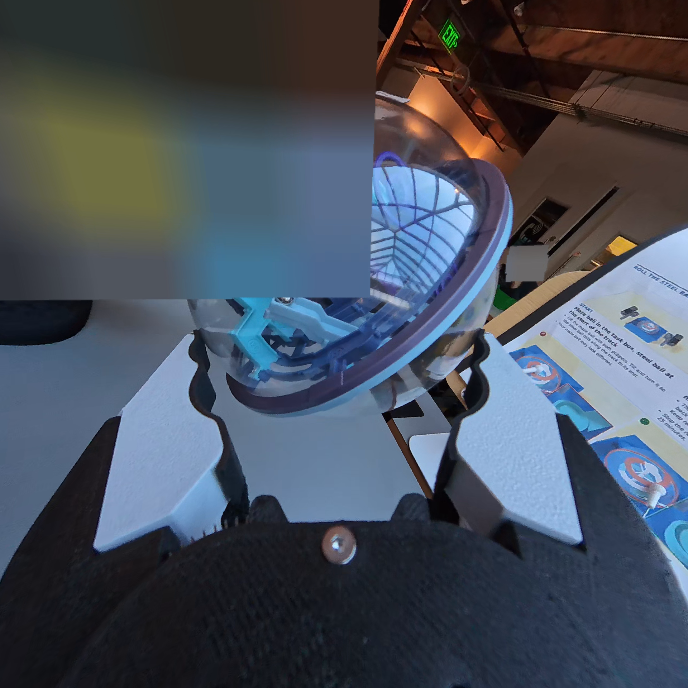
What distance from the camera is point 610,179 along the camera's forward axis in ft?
11.908

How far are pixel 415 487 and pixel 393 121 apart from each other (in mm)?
424

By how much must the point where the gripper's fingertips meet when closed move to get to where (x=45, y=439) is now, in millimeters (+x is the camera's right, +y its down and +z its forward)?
(-244, 92, 84)

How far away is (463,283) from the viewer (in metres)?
0.091

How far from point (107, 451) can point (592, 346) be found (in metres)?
0.443

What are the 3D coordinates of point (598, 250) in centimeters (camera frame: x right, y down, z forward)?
(324.8, -119.7, 368.8)

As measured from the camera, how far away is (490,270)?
0.311 ft

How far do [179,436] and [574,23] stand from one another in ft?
19.141

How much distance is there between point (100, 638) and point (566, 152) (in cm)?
576.6

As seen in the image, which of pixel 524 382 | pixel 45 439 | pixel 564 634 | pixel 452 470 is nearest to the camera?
pixel 564 634

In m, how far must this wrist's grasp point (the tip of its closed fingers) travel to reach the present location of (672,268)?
0.416

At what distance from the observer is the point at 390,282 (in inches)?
3.93

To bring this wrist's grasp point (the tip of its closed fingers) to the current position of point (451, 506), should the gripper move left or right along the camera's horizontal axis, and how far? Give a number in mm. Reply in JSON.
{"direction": "right", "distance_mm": 149}

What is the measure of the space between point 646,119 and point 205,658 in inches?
218.18

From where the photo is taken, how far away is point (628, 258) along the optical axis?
1.154ft

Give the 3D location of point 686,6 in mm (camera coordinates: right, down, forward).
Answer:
(3063, -3018, 2582)

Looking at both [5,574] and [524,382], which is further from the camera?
[524,382]

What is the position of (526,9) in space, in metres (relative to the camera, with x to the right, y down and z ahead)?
(2.345, -4.301, 3.708)

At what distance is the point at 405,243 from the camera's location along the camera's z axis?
0.102 metres

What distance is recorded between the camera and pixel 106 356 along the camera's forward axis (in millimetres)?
315

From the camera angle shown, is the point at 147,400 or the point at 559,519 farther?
the point at 147,400

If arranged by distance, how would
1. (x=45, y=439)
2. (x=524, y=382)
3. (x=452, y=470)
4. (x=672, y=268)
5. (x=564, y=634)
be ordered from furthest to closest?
(x=672, y=268) → (x=45, y=439) → (x=524, y=382) → (x=452, y=470) → (x=564, y=634)

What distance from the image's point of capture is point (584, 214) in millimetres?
3820

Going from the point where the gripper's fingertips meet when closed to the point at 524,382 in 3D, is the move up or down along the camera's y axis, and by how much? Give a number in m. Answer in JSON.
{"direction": "down", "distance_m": 0.026}

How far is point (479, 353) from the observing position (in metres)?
0.116

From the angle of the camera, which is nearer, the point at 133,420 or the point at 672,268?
the point at 133,420

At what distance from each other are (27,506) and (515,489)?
1.016 ft
